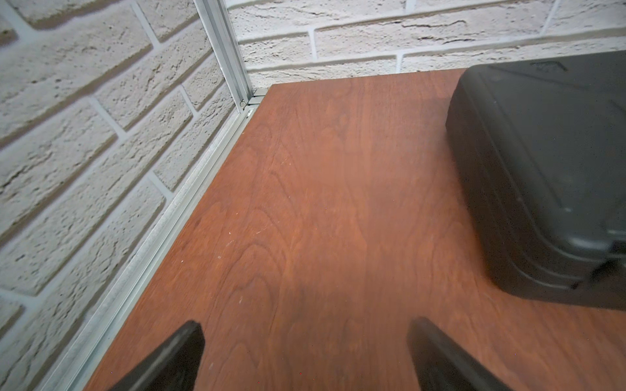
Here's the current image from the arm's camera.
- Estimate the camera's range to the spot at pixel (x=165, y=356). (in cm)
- Close to 7 cm.
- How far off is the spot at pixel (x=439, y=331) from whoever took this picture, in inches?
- The depth is 3 in.
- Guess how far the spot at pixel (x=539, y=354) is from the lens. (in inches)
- The camera is 5 in from the spot at pixel (x=539, y=354).
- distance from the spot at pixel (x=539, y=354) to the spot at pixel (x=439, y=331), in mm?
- About 102 mm, straight-line.
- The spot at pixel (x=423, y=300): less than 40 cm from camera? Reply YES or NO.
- YES
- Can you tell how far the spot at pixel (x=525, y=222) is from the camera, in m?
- Somewhere near 0.12 m.
